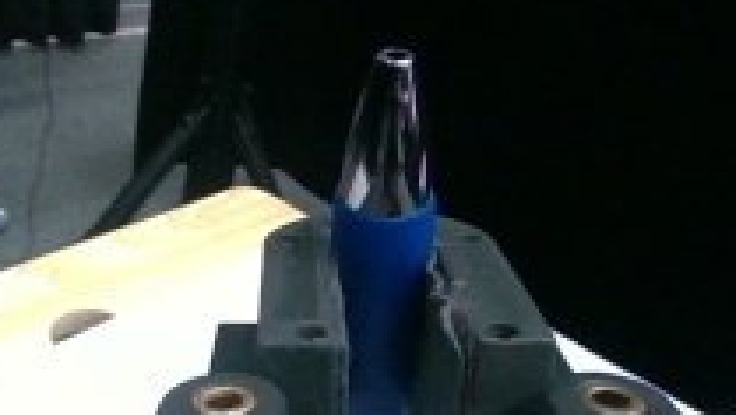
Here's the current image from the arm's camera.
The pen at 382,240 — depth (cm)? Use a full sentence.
The pen at 382,240 lies at roughly 9.0 centimeters from the camera.
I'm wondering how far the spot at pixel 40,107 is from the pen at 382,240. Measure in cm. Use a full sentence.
The direct distance between the pen at 382,240 and the spot at pixel 40,107 works out to 214.8 centimeters.
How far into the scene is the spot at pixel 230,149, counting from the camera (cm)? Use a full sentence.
Along the camera's viewing axis, the spot at pixel 230,149 is 158.9 centimeters out.
